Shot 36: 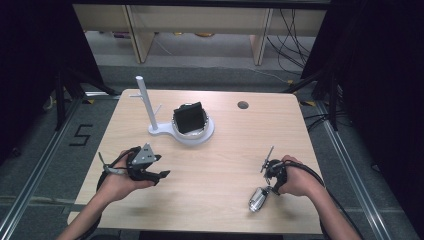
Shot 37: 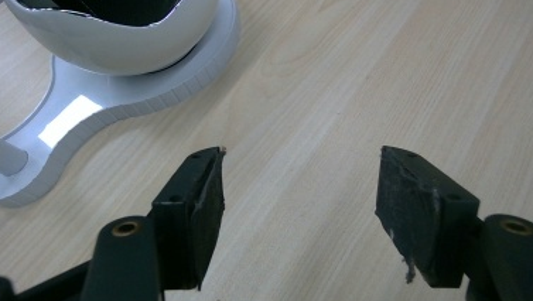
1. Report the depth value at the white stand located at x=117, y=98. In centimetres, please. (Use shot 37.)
23.1 centimeters
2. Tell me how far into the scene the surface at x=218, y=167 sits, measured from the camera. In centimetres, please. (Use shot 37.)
10.0 centimeters
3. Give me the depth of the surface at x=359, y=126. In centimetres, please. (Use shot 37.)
20.1 centimeters
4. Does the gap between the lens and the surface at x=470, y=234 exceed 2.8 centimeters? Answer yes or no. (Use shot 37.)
Yes
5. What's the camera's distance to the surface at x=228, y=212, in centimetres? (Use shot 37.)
18.9 centimeters
